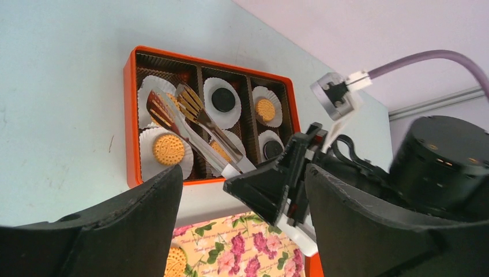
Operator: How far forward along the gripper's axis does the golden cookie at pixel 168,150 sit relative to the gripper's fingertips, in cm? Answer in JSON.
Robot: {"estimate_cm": 14.7}
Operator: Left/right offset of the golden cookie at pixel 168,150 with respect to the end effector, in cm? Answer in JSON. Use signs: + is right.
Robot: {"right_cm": -11.6}
